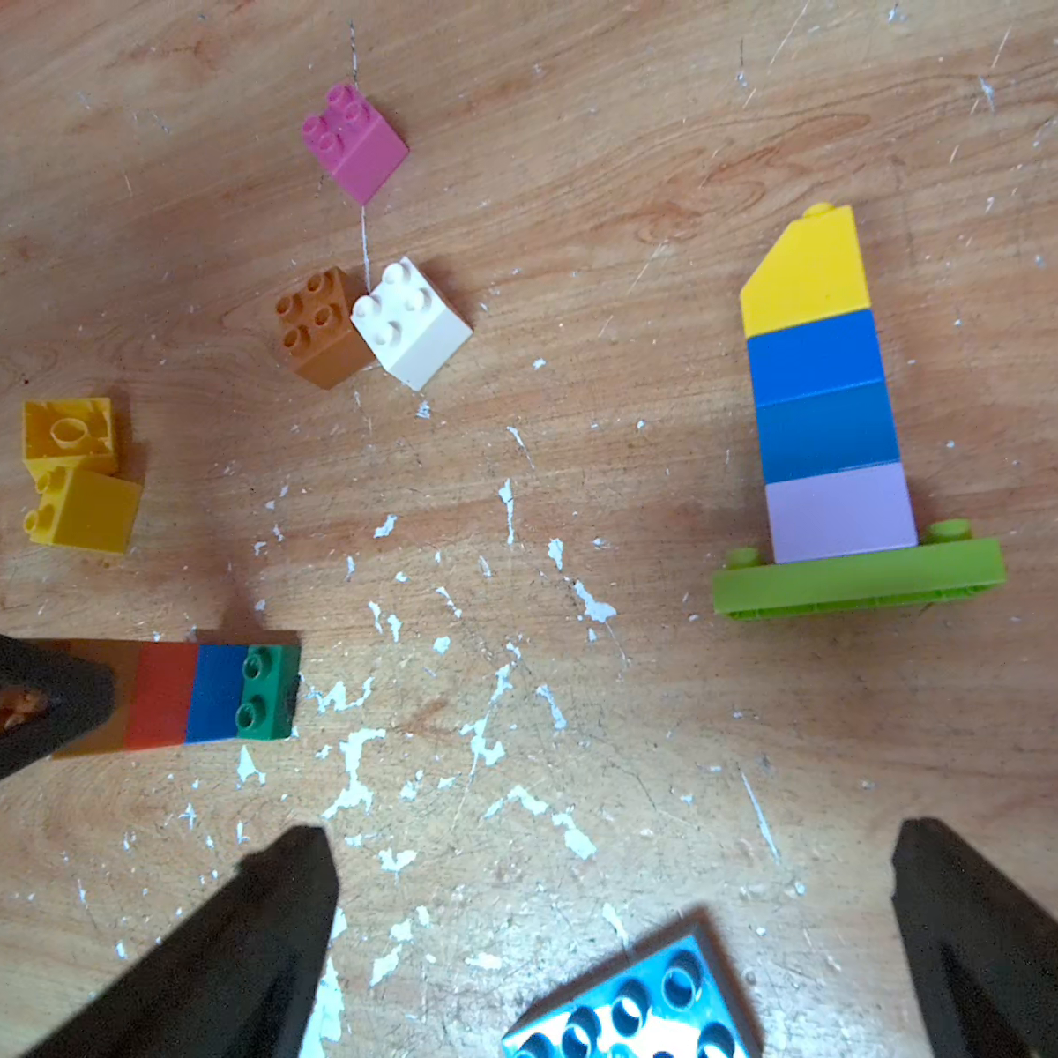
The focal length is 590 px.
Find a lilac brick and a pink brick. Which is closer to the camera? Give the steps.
Lilac brick: at (845, 512), depth ≈ 14.3 cm
Pink brick: at (351, 137), depth ≈ 25.3 cm
Comparison: 14.3 < 25.3
Closer: lilac brick
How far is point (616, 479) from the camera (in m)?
0.20
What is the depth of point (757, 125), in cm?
21.0
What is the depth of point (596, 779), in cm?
18.1
